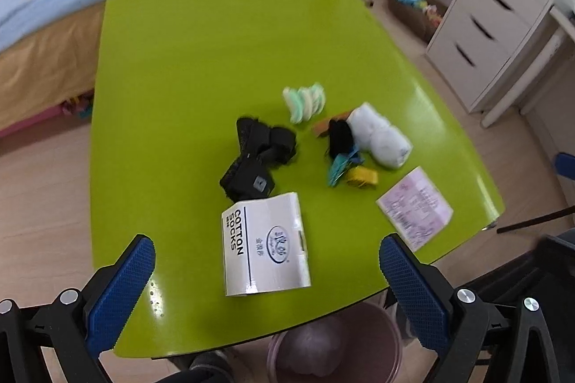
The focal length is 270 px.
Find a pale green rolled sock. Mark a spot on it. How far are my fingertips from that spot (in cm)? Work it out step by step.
Where the fingertips would meet: pixel (267, 234), depth ≈ 13.1 cm
Pale green rolled sock: pixel (304, 97), depth ≈ 25.4 cm
Forward = object depth - fingertip depth = 25.4 - 13.1 = 12.3 cm
Right of the fingertips ≈ 3.6 cm
Down from the fingertips ≈ -9.9 cm
Total distance = sqrt(forward^2 + right^2 + down^2) = sqrt(12.3^2 + 3.6^2 + (-9.9)^2) = 16.2 cm
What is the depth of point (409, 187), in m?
0.230
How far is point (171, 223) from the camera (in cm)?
22.0
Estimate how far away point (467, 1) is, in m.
0.672
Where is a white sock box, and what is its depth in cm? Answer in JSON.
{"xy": [266, 250], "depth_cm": 17.1}
